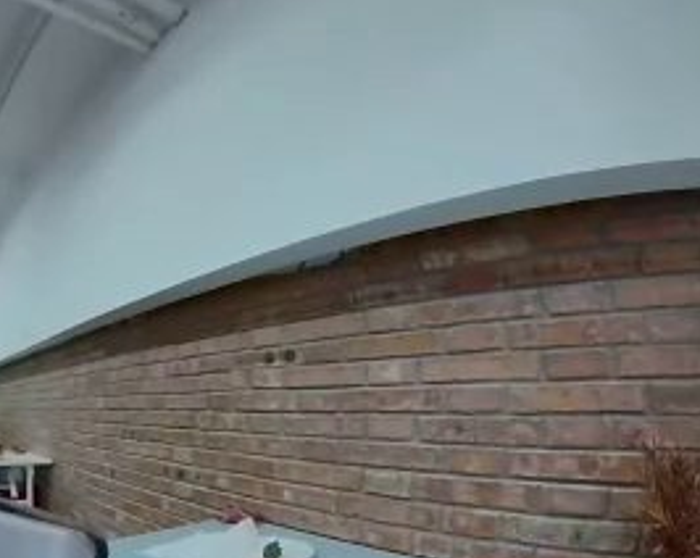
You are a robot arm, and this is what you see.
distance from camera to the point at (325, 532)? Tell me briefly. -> Close to 78 cm.
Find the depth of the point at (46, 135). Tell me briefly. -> Looks like 269 cm.
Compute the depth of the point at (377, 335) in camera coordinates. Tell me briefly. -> Approximately 88 cm.
